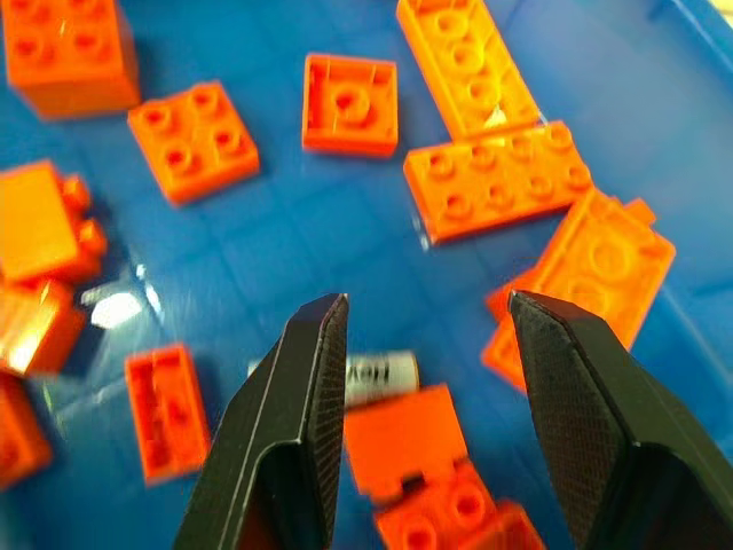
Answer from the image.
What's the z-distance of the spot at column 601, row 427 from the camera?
Estimated at 6.3cm.
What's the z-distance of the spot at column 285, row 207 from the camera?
Estimated at 15.1cm.
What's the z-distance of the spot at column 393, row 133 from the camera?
Estimated at 15.3cm.
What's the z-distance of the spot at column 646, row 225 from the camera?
Estimated at 14.8cm.
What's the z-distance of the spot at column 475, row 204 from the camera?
Estimated at 14.7cm.
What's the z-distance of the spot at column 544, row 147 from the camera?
Estimated at 15.6cm.
